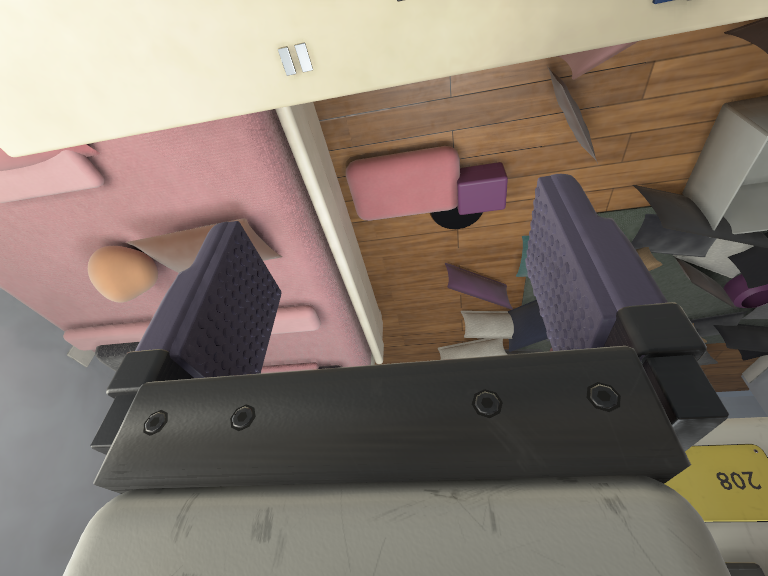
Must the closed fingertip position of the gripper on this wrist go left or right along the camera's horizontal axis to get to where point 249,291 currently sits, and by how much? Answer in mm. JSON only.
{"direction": "left", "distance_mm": 47}

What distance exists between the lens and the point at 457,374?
6.5cm

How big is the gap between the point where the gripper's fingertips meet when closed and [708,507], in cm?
45.8

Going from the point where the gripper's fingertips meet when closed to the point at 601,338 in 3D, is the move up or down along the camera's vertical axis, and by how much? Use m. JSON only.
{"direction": "down", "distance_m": 0.027}

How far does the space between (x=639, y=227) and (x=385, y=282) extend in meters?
1.43

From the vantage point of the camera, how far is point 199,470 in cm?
6.2

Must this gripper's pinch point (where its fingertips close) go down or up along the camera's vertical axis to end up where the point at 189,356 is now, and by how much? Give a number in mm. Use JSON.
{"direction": "down", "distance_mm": 33}

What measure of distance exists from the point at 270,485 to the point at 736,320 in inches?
134.29

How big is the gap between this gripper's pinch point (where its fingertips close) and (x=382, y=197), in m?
1.66

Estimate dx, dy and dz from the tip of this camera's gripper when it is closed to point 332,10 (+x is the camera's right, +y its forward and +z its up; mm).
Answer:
(-71, 365, 355)

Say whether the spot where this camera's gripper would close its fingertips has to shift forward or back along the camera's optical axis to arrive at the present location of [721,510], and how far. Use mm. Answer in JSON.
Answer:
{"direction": "forward", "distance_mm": 232}

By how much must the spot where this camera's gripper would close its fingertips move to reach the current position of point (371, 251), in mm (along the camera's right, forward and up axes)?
(-75, 2031, 197)

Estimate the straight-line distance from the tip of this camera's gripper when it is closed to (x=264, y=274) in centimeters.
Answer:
4.8

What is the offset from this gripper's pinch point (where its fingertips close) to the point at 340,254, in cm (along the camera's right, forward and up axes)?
(-19.0, 147.7, 12.9)

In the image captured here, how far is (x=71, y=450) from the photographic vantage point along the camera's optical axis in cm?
213.1

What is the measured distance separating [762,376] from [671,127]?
8.588ft

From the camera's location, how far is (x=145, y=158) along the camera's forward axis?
1159 mm

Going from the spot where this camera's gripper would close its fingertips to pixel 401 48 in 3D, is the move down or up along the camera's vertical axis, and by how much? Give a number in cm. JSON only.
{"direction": "up", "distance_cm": 32.4}

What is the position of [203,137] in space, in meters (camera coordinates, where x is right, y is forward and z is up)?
(-0.536, 1.103, 0.447)

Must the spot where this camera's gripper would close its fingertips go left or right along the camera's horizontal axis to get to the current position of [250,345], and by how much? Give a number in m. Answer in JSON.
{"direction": "left", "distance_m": 0.046}
